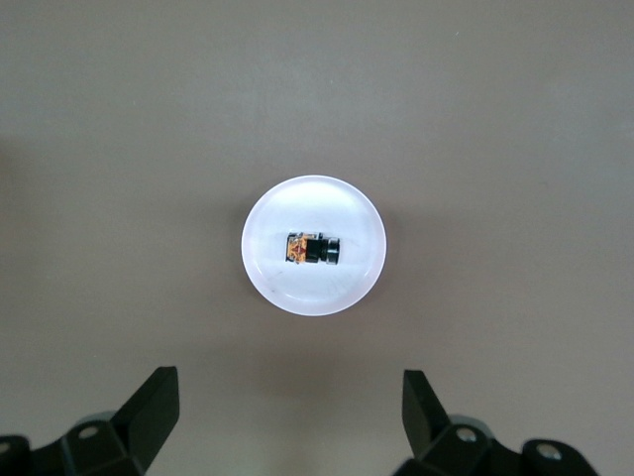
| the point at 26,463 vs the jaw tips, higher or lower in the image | lower |
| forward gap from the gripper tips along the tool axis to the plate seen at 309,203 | 34.3 centimetres |
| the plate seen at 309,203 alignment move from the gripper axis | right 0.1 centimetres; up 6.7 centimetres |
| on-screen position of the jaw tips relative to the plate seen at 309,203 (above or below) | below |
